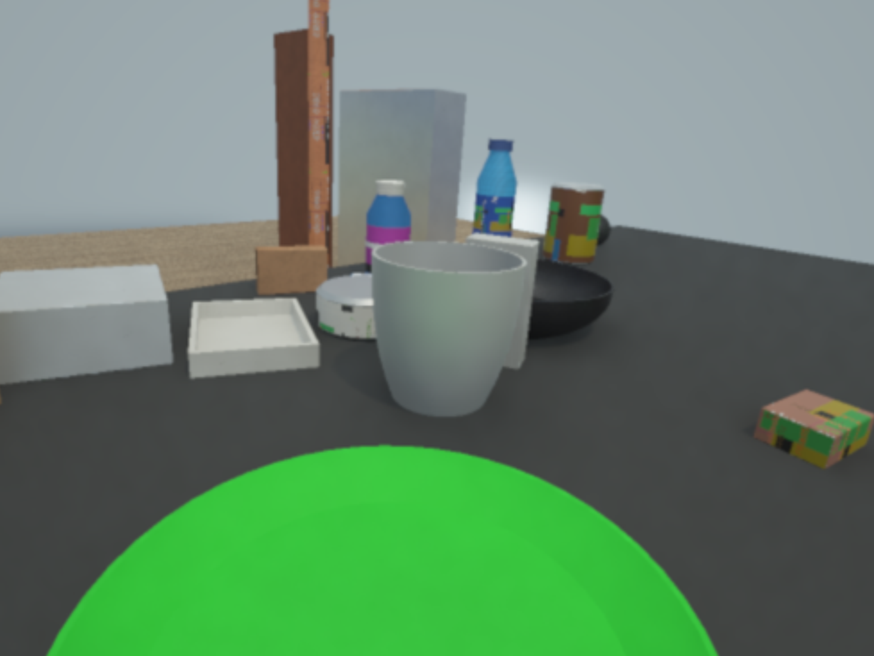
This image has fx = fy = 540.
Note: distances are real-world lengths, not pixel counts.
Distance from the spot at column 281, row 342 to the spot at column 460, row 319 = 17.6 cm
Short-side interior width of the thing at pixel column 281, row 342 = 7.5 cm
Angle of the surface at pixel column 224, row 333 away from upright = 90°
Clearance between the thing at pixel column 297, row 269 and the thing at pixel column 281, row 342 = 7.2 cm
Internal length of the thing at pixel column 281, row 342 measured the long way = 10.6 cm
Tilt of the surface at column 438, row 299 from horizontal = 88°
